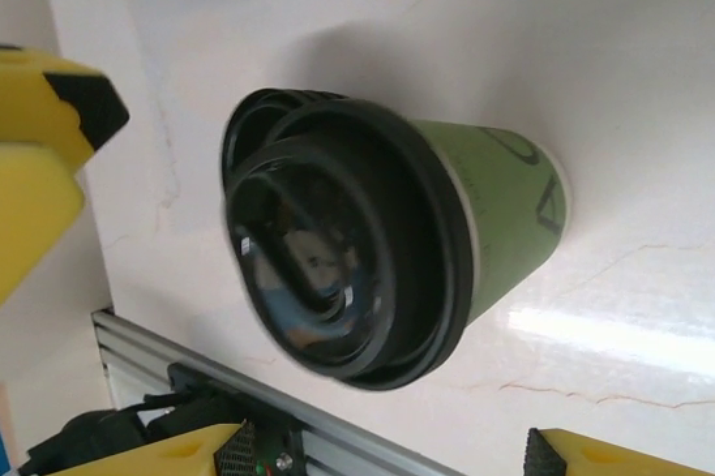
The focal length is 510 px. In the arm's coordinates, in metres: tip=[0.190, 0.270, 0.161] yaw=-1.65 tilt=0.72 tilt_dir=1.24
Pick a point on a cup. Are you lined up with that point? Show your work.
Cup: pixel (362, 248)
Going straight down, the gripper lands at: (636, 266)
Offset right in the image ~ -0.037 m
Offset up in the image ~ 0.025 m
Image right, in the arm's axes = (cos(yaw), sin(yaw)) = (cos(-1.65), sin(-1.65)) = (-0.079, -0.997)
Image up, in the arm's axes = (-sin(yaw), cos(yaw)) = (0.997, -0.079)
Move = offset right * image right + offset up * image up = -0.037 * (-0.079, -0.997) + 0.025 * (0.997, -0.079) = (0.028, 0.035) m
New position = tip + move = (0.190, 0.270) + (0.028, 0.035) = (0.218, 0.305) m
Length of the move = sqrt(0.028**2 + 0.035**2) = 0.045 m
Lined up (within 0.02 m)? 0.045 >= 0.02, so no
